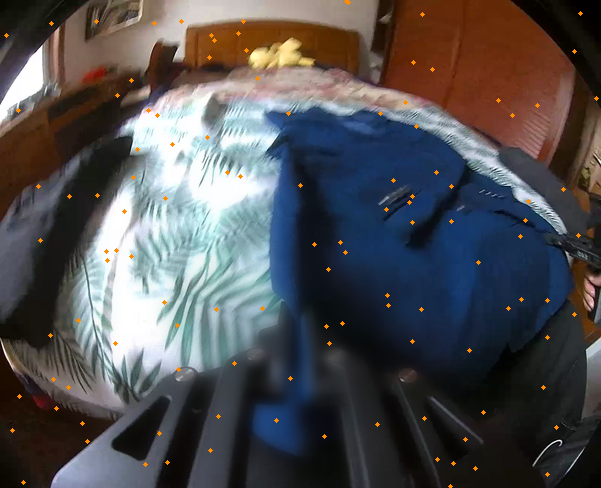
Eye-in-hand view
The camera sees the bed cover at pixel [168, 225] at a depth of 7.3 in.
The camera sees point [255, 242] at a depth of 6.9 in.
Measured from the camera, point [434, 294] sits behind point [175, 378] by 3.8 in.
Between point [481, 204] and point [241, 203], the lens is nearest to point [241, 203].
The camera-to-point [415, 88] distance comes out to 43.0 in.
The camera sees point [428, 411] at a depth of 2.0 in.
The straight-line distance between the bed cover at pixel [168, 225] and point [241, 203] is 2.8 in.
